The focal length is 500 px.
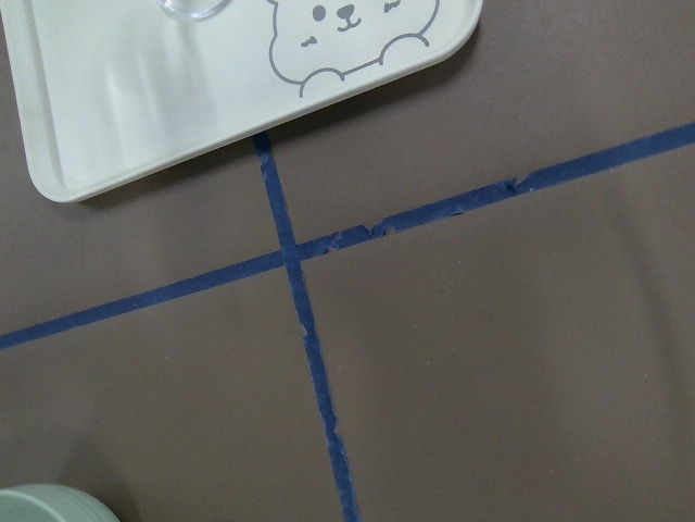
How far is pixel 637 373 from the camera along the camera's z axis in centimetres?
24.3

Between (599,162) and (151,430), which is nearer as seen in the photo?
(599,162)

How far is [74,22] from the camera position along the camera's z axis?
34.9 cm

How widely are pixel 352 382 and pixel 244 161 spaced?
0.485 ft

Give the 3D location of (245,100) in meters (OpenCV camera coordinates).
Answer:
(-0.063, -0.097, 0.307)

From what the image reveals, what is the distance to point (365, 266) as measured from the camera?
28.5 cm

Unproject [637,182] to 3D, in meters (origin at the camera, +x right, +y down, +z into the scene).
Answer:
(0.142, -0.038, 0.245)

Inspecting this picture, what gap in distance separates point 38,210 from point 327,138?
0.726 feet

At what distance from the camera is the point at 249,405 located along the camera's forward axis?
0.30m

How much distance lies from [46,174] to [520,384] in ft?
1.09

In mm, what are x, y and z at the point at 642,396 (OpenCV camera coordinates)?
(142, 66, 243)

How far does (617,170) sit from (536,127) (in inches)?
1.75

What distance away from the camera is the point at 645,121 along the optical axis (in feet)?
0.80

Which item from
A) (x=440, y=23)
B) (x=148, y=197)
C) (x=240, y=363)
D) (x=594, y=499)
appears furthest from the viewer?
(x=148, y=197)

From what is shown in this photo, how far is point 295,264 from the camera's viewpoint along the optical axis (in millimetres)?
297

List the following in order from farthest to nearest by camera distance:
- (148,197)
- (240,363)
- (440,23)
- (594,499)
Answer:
(148,197) → (240,363) → (440,23) → (594,499)

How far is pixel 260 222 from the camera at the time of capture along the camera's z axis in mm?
305

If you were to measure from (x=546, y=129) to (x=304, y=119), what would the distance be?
5.32 inches

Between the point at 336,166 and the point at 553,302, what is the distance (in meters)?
0.14

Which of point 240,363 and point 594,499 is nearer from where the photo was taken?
point 594,499

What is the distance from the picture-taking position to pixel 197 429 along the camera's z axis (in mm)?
314

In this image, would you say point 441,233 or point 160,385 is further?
point 160,385

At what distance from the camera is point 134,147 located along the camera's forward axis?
330mm
